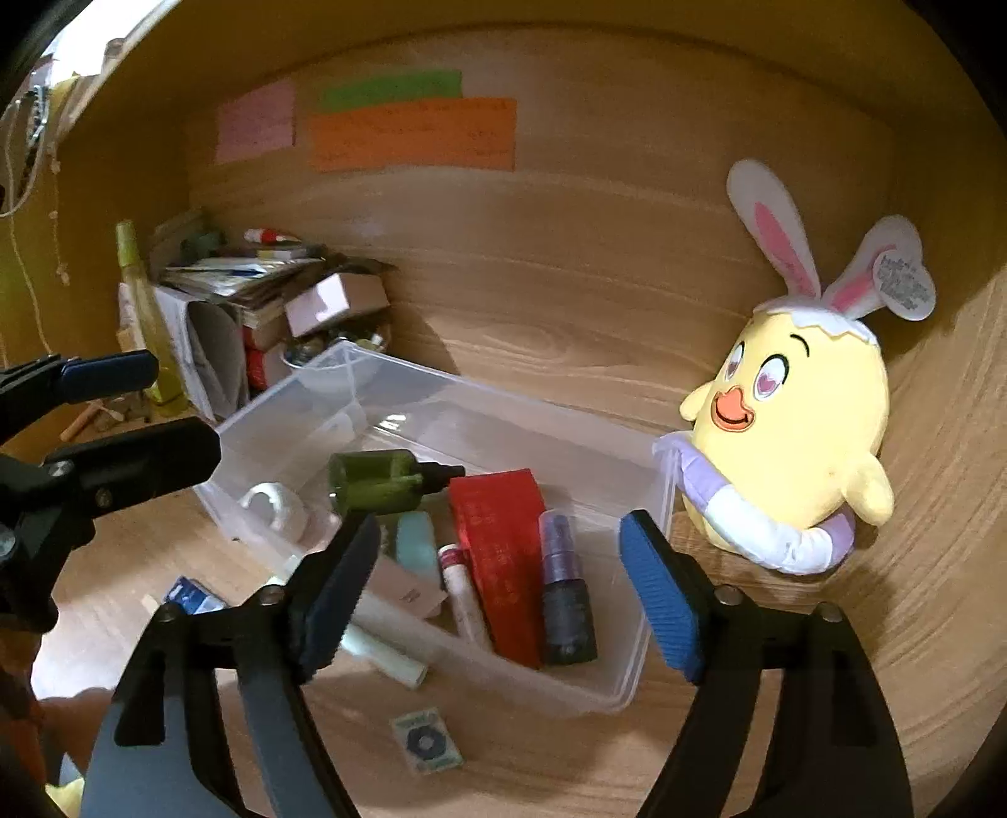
Query: Suppose the yellow bunny-eared plush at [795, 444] is dragged straight away from the white tape roll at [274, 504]. Which way does it move in the camera's view, left or right?
Result: right
Query: If this photo were rotated 90 degrees counterclockwise, would the white tape roll be below or above the yellow bunny-eared plush?
Result: below
